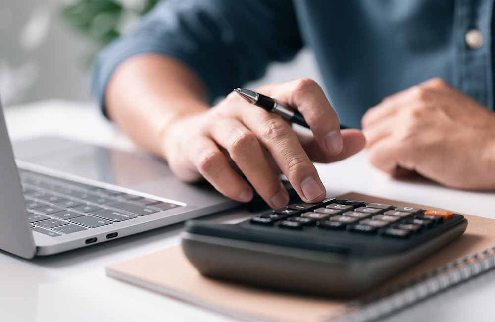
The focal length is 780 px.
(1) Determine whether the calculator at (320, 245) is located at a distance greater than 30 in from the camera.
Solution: No
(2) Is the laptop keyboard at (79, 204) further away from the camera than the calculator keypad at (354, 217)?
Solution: Yes
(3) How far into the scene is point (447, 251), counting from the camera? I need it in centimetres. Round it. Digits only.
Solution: 49
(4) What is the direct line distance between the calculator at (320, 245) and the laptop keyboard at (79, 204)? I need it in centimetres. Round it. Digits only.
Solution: 24
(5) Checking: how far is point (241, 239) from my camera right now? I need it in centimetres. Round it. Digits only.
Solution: 45
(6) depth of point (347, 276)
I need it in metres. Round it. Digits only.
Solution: 0.43
